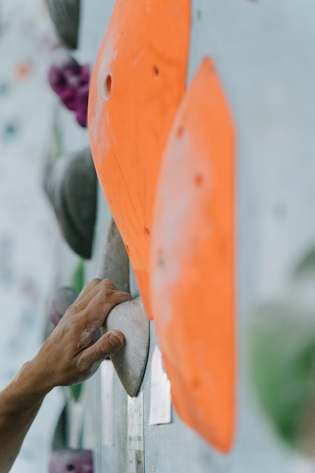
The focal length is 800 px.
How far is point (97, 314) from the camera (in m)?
1.003
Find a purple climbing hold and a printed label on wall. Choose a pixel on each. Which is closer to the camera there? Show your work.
Purple climbing hold: at (71, 83), depth ~ 160.9 cm
Printed label on wall: at (107, 402), depth ~ 130.4 cm
Comparison: 130.4 < 160.9
Answer: printed label on wall
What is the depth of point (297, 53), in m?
0.701
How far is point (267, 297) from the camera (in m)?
0.672
